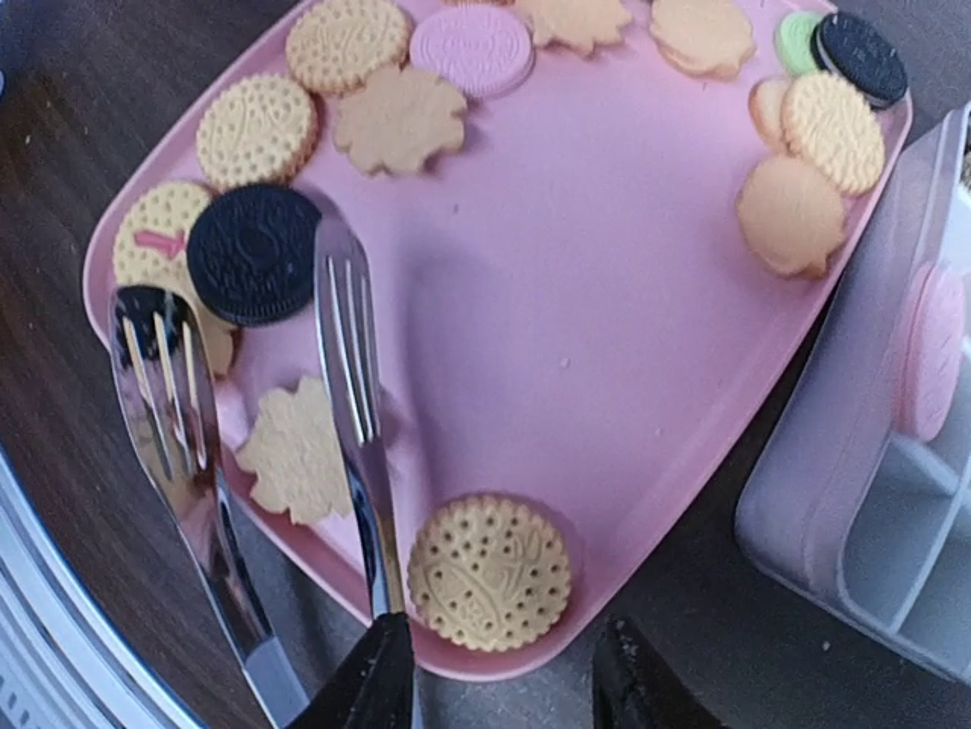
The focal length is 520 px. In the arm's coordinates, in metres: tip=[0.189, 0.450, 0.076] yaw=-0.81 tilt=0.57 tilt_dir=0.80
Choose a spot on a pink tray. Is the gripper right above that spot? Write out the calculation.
Pink tray: at (584, 333)
Spot straight below the gripper: (505, 580)
Error right in the picture ≈ 0.026 m
Error up in the picture ≈ 0.072 m
Picture right, in the arm's axes = (cos(yaw), sin(yaw)) = (cos(-0.81), sin(-0.81)) = (0.689, -0.724)
Picture up, in the arm's axes = (-sin(yaw), cos(yaw)) = (0.724, 0.689)
Move = error right · picture right + error up · picture up = 0.026 · (0.689, -0.724) + 0.072 · (0.724, 0.689) = (0.070, 0.031) m
Target = tip + move = (0.189, 0.450) + (0.070, 0.031) = (0.259, 0.481) m
Distance to move = √(0.070² + 0.031²) = 0.077 m
Lined up (within 0.02 m)? 0.077 ≥ 0.02, so no
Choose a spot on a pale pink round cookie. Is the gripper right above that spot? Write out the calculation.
Pale pink round cookie: at (477, 46)
Spot straight below the gripper: (505, 580)
Error right in the picture ≈ -0.005 m
Error up in the picture ≈ 0.176 m
Picture right, in the arm's axes = (cos(yaw), sin(yaw)) = (cos(-0.81), sin(-0.81)) = (0.689, -0.724)
Picture up, in the arm's axes = (-sin(yaw), cos(yaw)) = (0.724, 0.689)
Move = error right · picture right + error up · picture up = -0.005 · (0.689, -0.724) + 0.176 · (0.724, 0.689) = (0.124, 0.125) m
Target = tip + move = (0.189, 0.450) + (0.124, 0.125) = (0.313, 0.575) m
Distance to move = √(0.124² + 0.125²) = 0.176 m
Lined up (within 0.02 m)? 0.176 ≥ 0.02, so no
